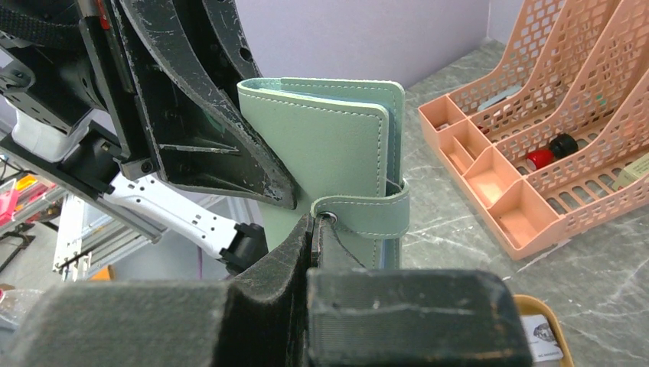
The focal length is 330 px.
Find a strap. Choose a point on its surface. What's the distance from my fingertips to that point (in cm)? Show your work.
Where the fingertips would meet: pixel (317, 223), depth: about 14.9 cm
Strap: pixel (57, 36), depth: about 18.2 cm
Forward = object depth - fingertip depth = 18.2 - 14.9 = 3.3 cm
Right of the fingertips: about -14.6 cm
Down from the fingertips: about -10.0 cm
Straight-line distance = sqrt(forward^2 + right^2 + down^2) = sqrt(3.3^2 + (-14.6)^2 + (-10.0)^2) = 18.0 cm
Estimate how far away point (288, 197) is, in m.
0.157
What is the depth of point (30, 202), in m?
1.106
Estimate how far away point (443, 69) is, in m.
0.852
